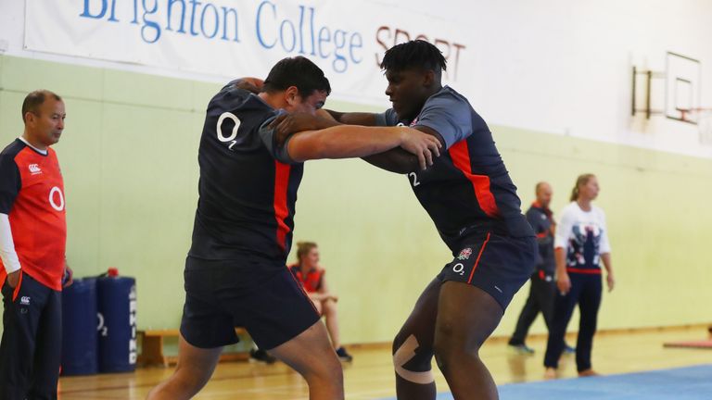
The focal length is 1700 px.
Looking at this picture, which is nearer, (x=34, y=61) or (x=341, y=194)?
(x=34, y=61)

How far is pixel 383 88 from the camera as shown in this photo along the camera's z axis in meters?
21.8

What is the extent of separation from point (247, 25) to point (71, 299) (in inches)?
180

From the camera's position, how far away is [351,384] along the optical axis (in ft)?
49.5

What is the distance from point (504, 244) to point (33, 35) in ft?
31.0

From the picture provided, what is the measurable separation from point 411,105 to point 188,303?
1442mm

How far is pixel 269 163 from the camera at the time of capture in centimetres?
704

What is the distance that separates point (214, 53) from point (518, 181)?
733 cm

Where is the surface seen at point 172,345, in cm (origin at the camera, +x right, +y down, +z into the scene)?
(-194, 155, 1800)

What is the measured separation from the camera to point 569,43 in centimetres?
2688

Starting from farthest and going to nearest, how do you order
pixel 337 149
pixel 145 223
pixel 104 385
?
pixel 145 223 > pixel 104 385 > pixel 337 149

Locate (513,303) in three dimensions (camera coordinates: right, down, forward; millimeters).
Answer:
(2283, 1502, 24713)

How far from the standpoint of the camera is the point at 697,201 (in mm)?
31517

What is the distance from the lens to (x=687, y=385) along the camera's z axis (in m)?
14.8

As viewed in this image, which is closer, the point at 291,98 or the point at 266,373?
the point at 291,98

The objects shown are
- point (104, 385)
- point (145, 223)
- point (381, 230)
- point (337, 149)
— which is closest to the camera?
point (337, 149)

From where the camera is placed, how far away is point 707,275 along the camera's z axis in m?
32.1

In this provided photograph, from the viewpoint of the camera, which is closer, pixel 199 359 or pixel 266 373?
pixel 199 359

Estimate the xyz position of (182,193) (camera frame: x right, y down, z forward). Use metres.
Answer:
(-1.89, -0.08, 18.45)

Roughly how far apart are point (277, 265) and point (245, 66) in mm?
12137

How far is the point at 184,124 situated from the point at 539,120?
857cm

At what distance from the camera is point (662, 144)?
98.1ft

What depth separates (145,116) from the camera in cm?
1787
